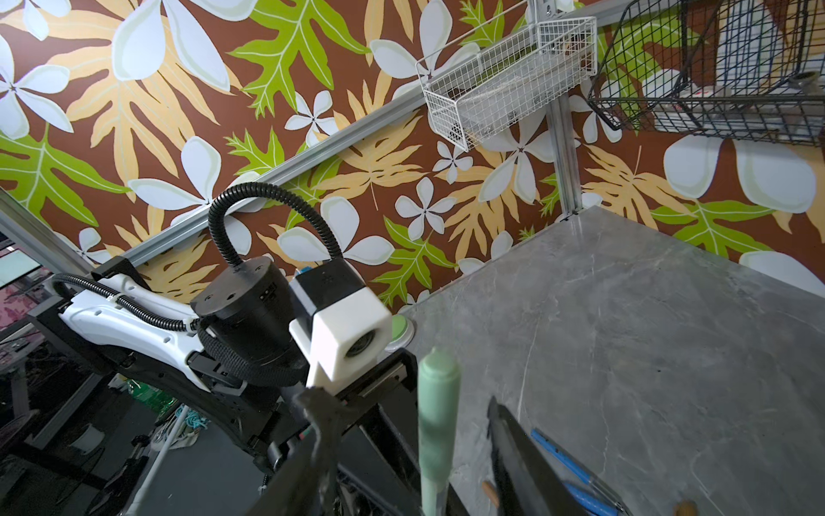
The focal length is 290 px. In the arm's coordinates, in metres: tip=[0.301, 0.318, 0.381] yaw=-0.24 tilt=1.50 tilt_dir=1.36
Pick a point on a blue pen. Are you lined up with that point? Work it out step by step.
Blue pen: at (567, 465)
Going straight down, the gripper lands at: (450, 482)
Error right in the picture ≈ 0.064 m
Error up in the picture ≈ 0.129 m
Picture right, in the arm's axes = (cos(yaw), sin(yaw)) = (cos(-0.24), sin(-0.24)) = (0.971, -0.238)
Picture up, in the arm's axes = (-sin(yaw), cos(yaw)) = (0.238, 0.971)
Move = error right × picture right + error up × picture up = 0.064 × (0.971, -0.238) + 0.129 × (0.238, 0.971) = (0.093, 0.110) m
Target = tip + move = (0.301, 0.318) + (0.093, 0.110) = (0.394, 0.428) m
Distance to move = √(0.093² + 0.110²) = 0.144 m
Lined up (within 0.02 m)? 0.144 ≥ 0.02, so no
